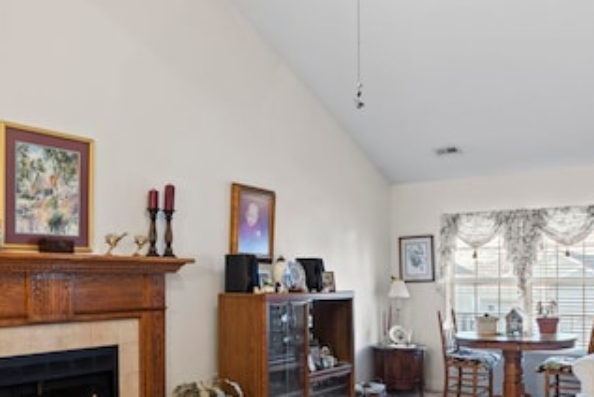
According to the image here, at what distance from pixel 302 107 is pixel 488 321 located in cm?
282

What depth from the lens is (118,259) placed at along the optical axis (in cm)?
395

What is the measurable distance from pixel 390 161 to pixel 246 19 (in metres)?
2.35

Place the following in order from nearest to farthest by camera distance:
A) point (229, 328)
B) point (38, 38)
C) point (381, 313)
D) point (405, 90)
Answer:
point (38, 38), point (229, 328), point (405, 90), point (381, 313)

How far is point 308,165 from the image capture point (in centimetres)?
595

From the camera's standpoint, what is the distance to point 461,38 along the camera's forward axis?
491 centimetres

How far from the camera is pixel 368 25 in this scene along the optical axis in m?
5.05

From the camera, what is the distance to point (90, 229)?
13.3ft

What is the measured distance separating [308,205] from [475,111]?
178 centimetres

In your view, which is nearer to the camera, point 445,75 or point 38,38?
point 38,38

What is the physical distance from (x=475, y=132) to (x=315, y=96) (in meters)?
1.59

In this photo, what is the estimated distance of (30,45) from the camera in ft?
12.7

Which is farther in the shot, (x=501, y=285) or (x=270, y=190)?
(x=501, y=285)

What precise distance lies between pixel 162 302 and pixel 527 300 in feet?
12.9

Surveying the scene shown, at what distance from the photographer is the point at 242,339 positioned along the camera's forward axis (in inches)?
182

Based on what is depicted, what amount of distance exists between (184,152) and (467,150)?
3020mm

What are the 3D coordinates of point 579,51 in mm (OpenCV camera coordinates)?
(2174, -1108, 4734)

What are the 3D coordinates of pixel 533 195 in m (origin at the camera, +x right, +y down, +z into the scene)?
(2.50, -0.01, 6.36)

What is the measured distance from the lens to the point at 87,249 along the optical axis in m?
4.01

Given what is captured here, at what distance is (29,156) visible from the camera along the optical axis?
378 cm

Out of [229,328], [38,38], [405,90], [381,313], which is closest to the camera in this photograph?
[38,38]

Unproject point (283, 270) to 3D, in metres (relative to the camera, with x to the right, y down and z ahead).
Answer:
(-0.11, 0.61, 5.02)

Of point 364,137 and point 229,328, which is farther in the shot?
point 364,137
